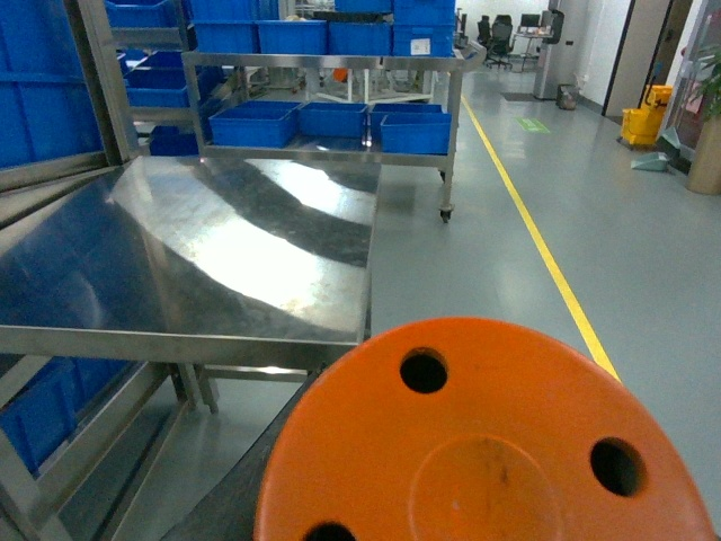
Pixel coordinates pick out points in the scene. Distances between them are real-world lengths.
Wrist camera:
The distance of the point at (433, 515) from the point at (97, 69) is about 43 inches.
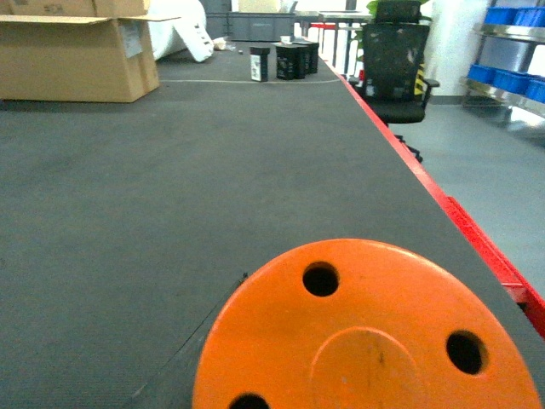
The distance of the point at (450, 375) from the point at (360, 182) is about 24 inches.
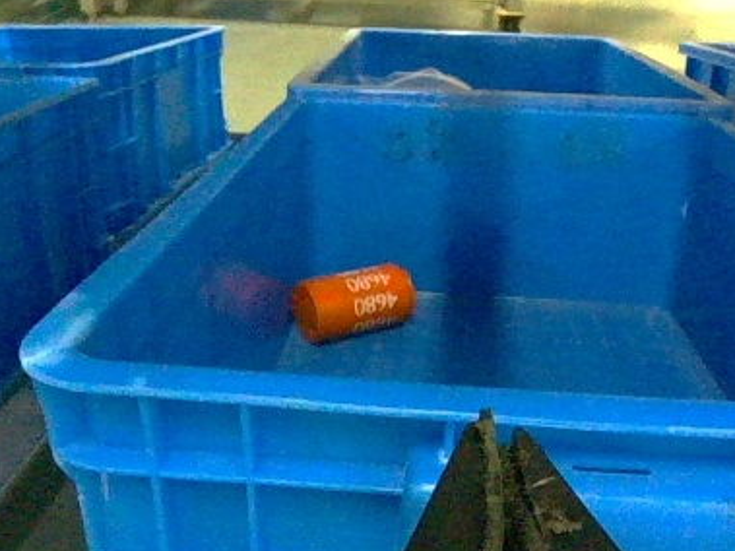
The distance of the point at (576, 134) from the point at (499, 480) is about 21 inches.
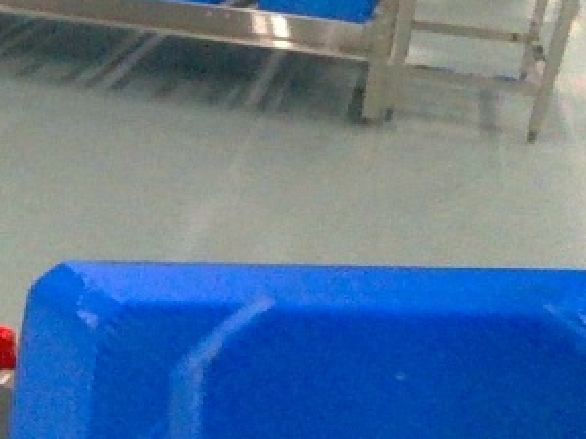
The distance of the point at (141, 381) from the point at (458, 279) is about 1 inch.
